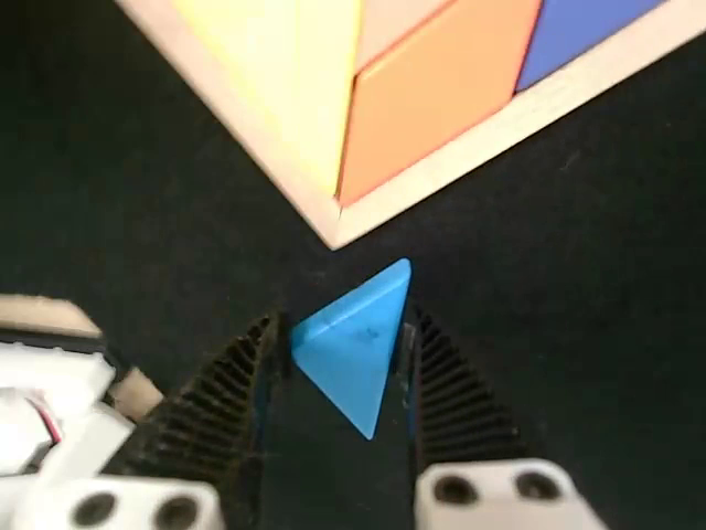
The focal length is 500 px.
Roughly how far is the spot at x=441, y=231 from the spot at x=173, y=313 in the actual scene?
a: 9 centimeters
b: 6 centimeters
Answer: a
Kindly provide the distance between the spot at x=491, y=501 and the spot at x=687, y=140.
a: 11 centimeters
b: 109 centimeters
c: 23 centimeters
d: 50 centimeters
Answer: a
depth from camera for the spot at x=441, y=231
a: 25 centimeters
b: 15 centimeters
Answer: b
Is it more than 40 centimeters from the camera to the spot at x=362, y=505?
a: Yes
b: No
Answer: b
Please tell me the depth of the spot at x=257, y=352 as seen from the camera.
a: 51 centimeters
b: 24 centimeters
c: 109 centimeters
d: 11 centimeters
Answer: d
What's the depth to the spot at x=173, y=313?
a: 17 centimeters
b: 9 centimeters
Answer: a
